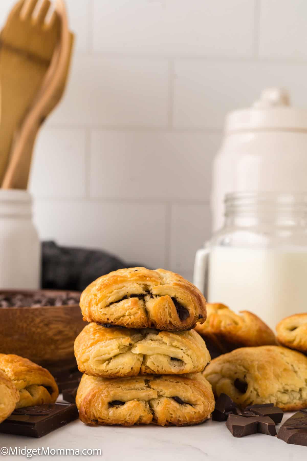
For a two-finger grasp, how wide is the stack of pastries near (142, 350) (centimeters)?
8.3 cm

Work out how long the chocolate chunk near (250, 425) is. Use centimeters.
3.0 cm

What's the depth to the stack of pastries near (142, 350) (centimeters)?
48.5 cm

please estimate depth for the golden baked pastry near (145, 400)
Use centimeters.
49.7 cm

